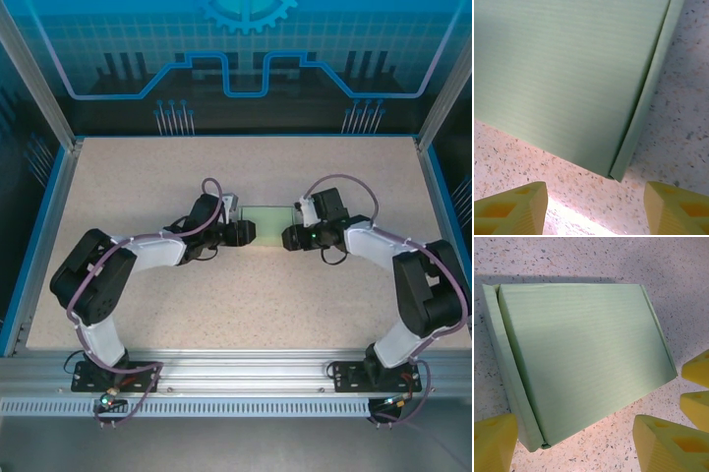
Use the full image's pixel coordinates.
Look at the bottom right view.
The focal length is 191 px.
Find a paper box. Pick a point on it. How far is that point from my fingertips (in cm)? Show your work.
Where the fingertips would meet: pixel (574, 424), depth ≈ 9.3 cm
Paper box: pixel (577, 359), depth ≈ 13.0 cm
Forward = object depth − fingertip depth = 13.0 − 9.3 = 3.7 cm
Right of the fingertips ≈ 0.2 cm
Down from the fingertips ≈ -3.1 cm
Straight-line distance = √(forward² + right² + down²) = √(3.7² + 0.2² + (-3.1)²) = 4.8 cm
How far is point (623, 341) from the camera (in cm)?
15.8
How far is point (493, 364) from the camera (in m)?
0.141
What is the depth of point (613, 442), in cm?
17.7
